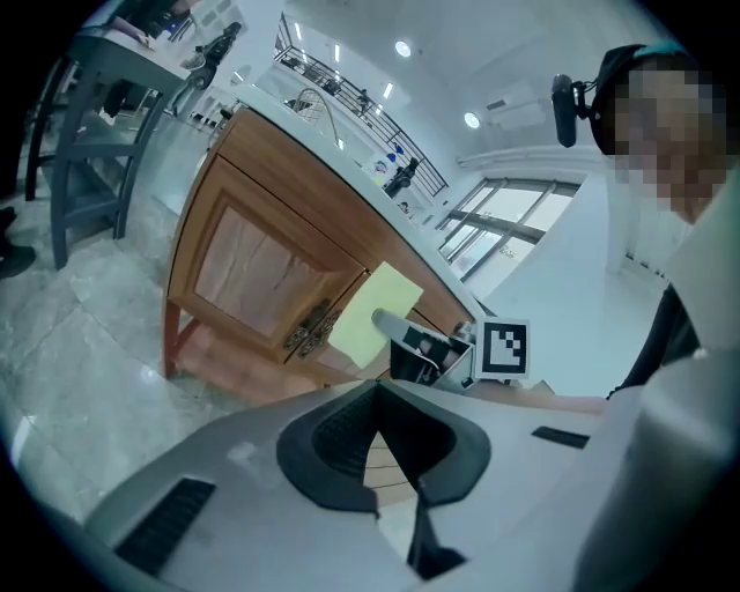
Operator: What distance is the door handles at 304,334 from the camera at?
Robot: The depth is 0.302 meters.
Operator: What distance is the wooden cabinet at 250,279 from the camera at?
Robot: The depth is 0.245 meters.
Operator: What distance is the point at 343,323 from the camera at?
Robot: The depth is 0.243 meters.
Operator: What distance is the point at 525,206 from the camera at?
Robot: The depth is 2.943 meters.
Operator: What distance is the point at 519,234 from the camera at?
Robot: The depth is 2.800 meters.
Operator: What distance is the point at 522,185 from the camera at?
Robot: The depth is 3.257 meters.
